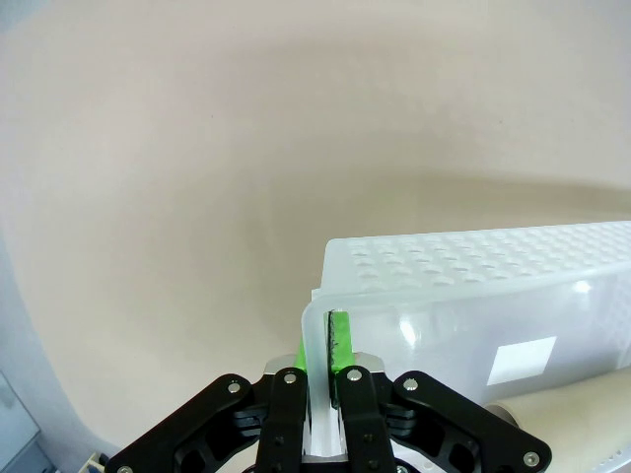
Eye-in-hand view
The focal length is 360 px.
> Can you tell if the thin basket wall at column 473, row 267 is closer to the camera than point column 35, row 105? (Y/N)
Y
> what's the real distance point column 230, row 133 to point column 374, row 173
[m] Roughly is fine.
roughly 0.10 m
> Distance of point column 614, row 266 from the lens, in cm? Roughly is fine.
roughly 12 cm
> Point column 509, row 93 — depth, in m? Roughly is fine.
roughly 0.18 m
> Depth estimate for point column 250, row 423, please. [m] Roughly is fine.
roughly 0.10 m
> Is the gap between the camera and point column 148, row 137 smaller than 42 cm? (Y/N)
Y
